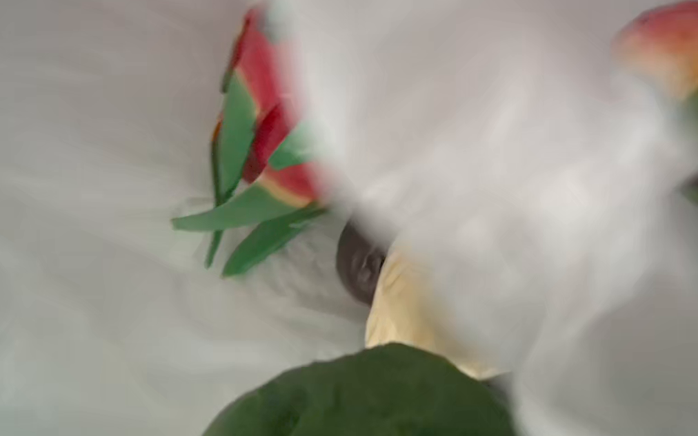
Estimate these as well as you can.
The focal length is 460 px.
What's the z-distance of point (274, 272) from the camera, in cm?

Somewhere near 29.8 centimetres.

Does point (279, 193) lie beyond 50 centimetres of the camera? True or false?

false

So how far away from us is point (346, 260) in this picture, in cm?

The depth is 23.0 centimetres.

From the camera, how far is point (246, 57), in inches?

Roughly 7.7 inches.

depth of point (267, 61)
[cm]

Roughly 18.6 centimetres from the viewpoint.

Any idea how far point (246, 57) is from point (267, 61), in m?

Around 0.015 metres.

